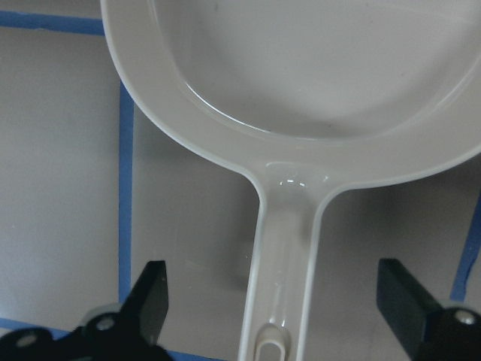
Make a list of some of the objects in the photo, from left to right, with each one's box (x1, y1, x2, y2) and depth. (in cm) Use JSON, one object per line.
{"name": "blue tape", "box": [0, 11, 104, 35], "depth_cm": 23.2}
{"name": "blue tape", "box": [0, 318, 69, 339], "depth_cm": 29.8}
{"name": "white frying pan", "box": [101, 0, 481, 361], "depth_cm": 22.0}
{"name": "blue tape", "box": [118, 83, 134, 302], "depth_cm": 23.8}

